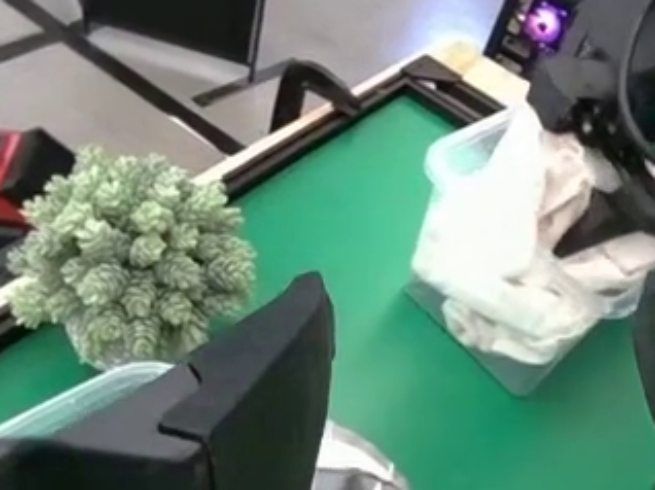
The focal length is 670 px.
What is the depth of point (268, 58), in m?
2.22
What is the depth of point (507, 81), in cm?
88.3
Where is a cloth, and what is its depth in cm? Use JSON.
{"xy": [530, 299], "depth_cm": 46.1}
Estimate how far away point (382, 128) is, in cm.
75.6
